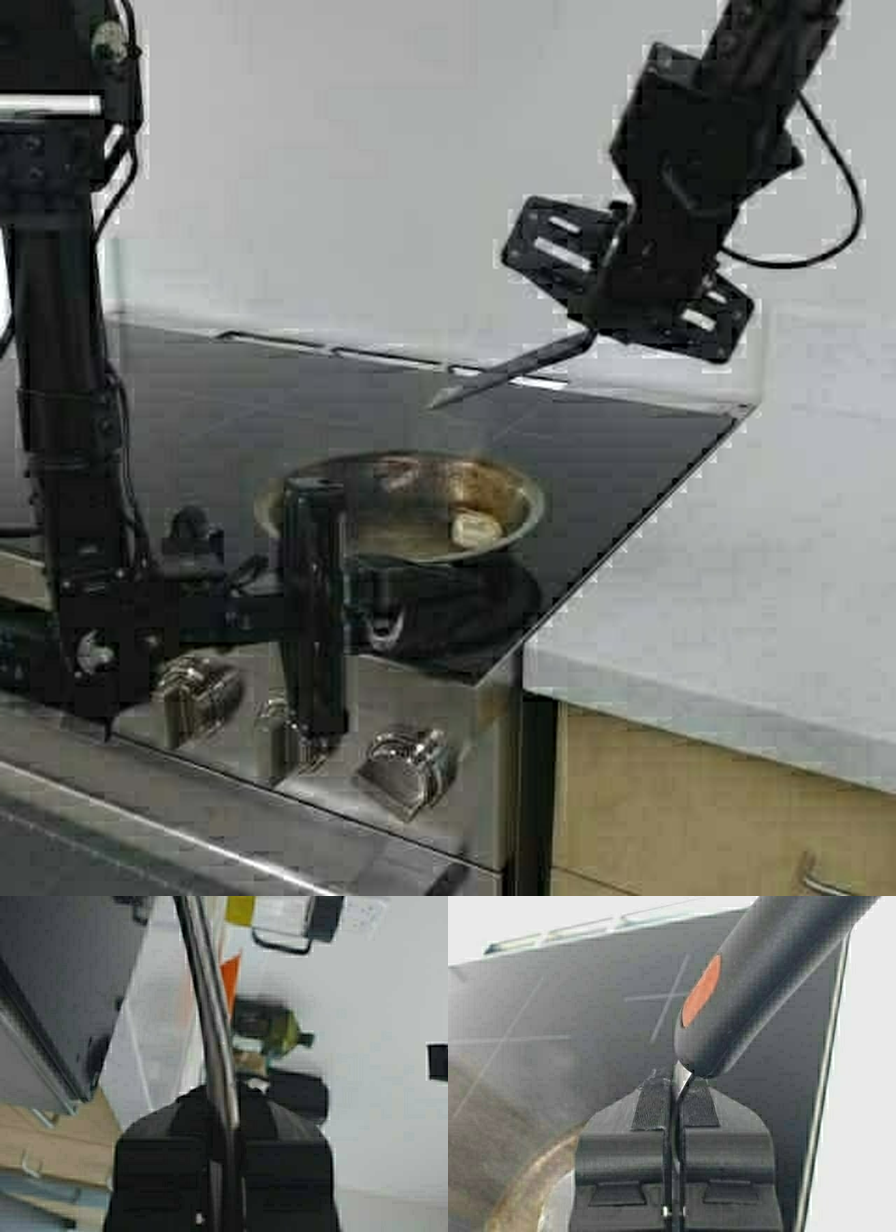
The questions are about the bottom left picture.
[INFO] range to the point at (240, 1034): 1265 millimetres
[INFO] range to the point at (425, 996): 1167 millimetres
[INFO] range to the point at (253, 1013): 1271 millimetres
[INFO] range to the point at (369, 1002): 1229 millimetres
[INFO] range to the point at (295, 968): 1175 millimetres
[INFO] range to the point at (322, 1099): 1603 millimetres
